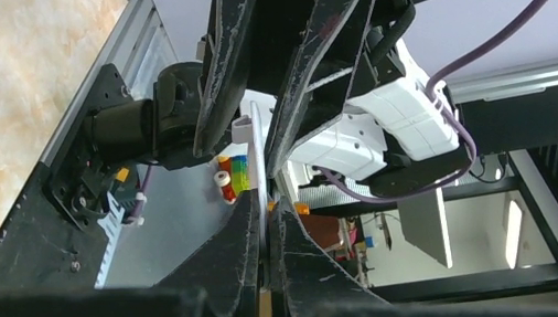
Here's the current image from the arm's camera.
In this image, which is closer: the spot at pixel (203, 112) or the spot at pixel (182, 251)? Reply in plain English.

Of the spot at pixel (203, 112) and the spot at pixel (182, 251), the lower depth value goes to the spot at pixel (203, 112).

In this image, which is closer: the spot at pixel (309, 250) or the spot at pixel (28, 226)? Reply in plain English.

Of the spot at pixel (309, 250) and the spot at pixel (28, 226), the lower depth value goes to the spot at pixel (309, 250).

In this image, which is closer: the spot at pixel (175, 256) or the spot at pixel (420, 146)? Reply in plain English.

Of the spot at pixel (175, 256) and the spot at pixel (420, 146), the lower depth value goes to the spot at pixel (420, 146).

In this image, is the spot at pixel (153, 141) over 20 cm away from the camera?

yes

